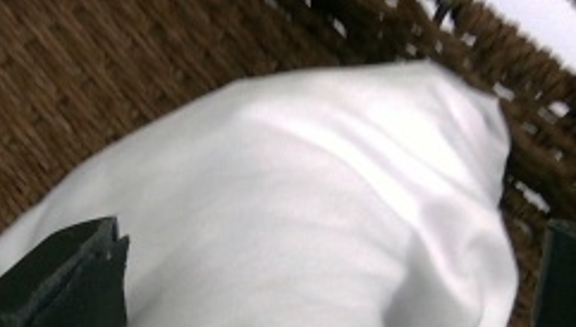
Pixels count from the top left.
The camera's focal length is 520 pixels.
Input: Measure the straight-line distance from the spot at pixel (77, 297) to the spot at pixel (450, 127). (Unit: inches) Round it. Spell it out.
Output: Five inches
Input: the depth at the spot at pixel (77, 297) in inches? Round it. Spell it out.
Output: Three inches
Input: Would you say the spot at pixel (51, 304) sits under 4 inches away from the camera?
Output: Yes
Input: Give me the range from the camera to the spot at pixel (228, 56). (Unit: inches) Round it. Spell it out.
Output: Eight inches
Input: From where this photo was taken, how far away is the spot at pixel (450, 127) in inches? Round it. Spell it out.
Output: Six inches
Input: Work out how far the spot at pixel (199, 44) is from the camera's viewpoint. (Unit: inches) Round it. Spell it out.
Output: Nine inches
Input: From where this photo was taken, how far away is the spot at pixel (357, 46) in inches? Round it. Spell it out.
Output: Eight inches
